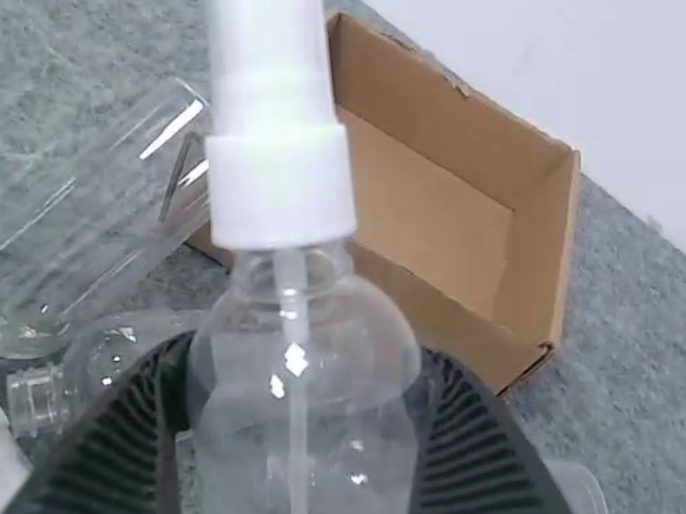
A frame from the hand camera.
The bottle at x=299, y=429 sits 0.11 meters from the camera.
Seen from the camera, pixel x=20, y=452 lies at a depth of 0.18 meters.
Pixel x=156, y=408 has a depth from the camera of 0.10 meters.
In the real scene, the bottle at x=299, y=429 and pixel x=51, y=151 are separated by 0.21 meters, point to point.
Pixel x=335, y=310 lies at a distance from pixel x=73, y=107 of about 0.22 meters.
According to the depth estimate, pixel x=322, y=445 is 0.11 meters from the camera.
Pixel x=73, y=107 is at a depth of 0.28 meters.
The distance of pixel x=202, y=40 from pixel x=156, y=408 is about 0.30 meters.
